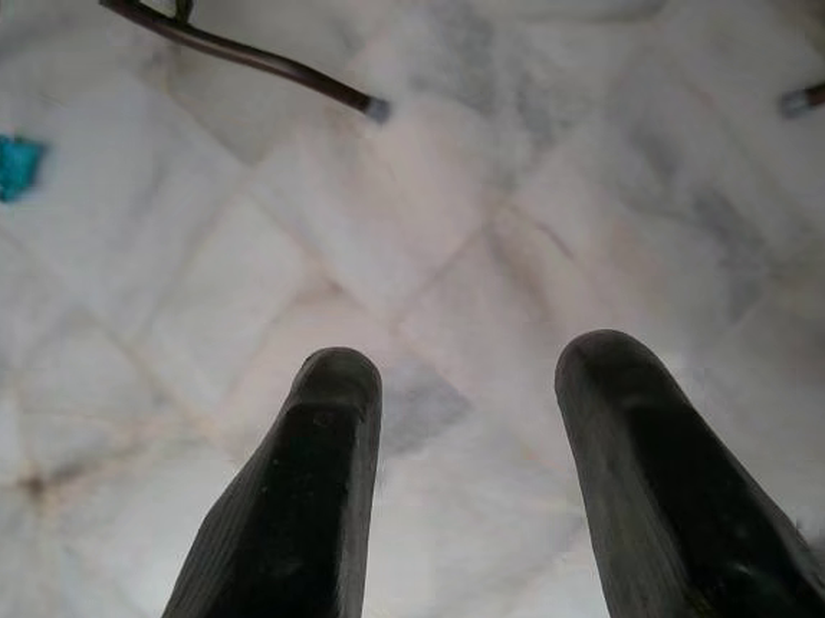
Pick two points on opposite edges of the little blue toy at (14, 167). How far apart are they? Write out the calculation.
True span: about 8.9 cm
Endpoints: (9, 201), (19, 137)
Apparent span = sqrt((19 - 9)^2 + (201 - 137)^2) = 65 px
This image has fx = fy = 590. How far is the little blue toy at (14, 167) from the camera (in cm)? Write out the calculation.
Distance = focal length * true span / apparent span = 590 * 8.9 / 65 = 80.8 cm
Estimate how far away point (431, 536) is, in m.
0.662
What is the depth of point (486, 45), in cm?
67.8
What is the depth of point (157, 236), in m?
0.775
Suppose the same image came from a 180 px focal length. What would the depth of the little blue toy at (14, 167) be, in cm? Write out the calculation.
Distance = focal length * true span / apparent span = 180 * 8.9 / 65 = 24.6 cm
